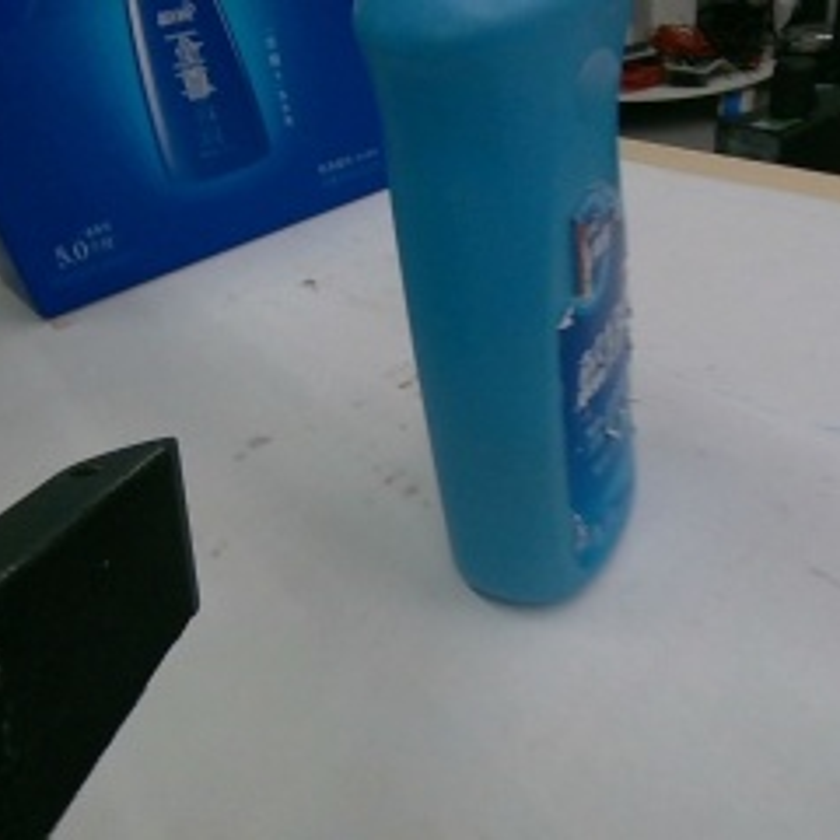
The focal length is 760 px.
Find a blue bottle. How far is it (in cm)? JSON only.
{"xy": [495, 71], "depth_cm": 14.0}
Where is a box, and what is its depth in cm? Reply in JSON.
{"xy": [145, 131], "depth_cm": 41.2}
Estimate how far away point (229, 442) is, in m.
0.306
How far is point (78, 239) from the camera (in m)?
0.411
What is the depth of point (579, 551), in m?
0.211
